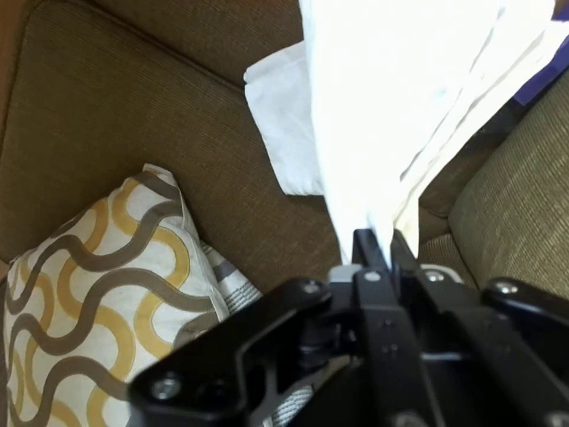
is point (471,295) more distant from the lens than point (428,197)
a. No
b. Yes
a.
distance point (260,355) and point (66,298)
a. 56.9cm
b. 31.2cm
a.
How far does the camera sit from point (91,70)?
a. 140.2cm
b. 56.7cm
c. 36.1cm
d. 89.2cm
b.
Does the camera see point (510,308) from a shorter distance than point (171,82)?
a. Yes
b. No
a.
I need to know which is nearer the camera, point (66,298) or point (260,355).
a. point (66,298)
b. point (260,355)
b.
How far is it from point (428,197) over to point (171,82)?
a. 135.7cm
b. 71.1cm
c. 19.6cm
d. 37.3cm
d.
